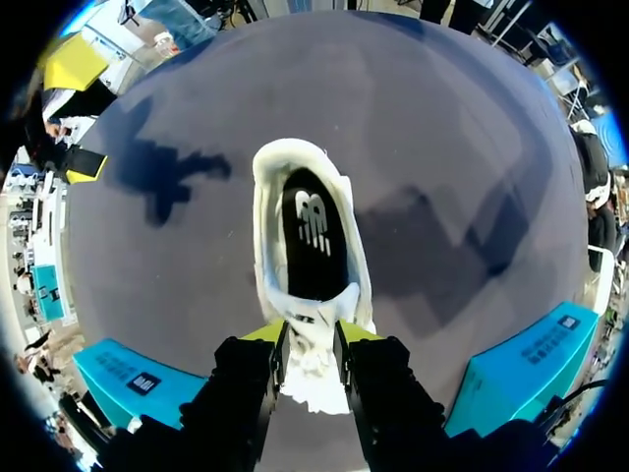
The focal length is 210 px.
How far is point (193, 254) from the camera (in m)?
0.243
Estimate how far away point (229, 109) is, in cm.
23.2
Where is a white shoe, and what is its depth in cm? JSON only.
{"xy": [313, 284], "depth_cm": 19.3}
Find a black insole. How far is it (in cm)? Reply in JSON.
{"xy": [313, 228], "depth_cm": 18.8}
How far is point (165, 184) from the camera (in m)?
0.244
